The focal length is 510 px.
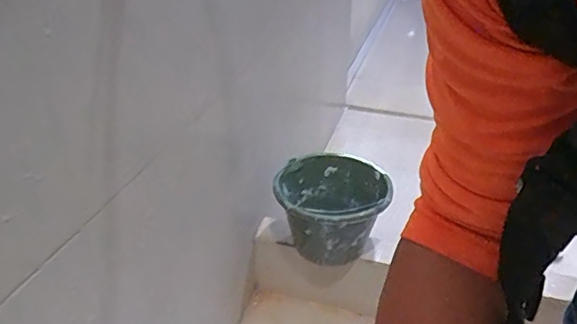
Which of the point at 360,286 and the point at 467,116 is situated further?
the point at 360,286

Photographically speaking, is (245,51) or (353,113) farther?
(353,113)

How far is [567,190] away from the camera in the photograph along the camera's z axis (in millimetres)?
294

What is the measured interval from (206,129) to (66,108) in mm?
344

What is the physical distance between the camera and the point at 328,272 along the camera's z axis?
118.0 centimetres

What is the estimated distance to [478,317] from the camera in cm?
37.9

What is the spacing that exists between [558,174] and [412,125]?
1.573 metres

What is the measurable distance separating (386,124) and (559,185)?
1.597 m

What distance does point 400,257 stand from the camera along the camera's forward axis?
404 mm

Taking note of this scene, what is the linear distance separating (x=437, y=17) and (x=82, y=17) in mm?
371

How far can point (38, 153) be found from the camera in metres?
0.480

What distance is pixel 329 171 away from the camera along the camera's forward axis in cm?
116.0

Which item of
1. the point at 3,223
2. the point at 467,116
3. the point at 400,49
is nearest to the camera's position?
the point at 467,116

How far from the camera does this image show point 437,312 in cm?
38.4

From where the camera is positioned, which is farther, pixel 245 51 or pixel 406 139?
pixel 406 139

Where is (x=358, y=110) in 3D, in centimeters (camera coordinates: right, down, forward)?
(27.1, -20.0, 198.5)

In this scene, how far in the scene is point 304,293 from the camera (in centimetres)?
119.4

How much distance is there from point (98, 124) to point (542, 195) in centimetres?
44.4

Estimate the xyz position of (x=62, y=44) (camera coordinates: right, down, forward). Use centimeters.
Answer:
(-22.1, -11.5, 50.2)

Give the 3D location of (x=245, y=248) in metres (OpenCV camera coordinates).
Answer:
(-0.096, 0.193, 1.139)

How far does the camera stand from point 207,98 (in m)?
0.816

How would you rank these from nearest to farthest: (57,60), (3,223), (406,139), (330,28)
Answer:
(3,223)
(57,60)
(330,28)
(406,139)

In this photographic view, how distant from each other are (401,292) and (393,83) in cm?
200.8
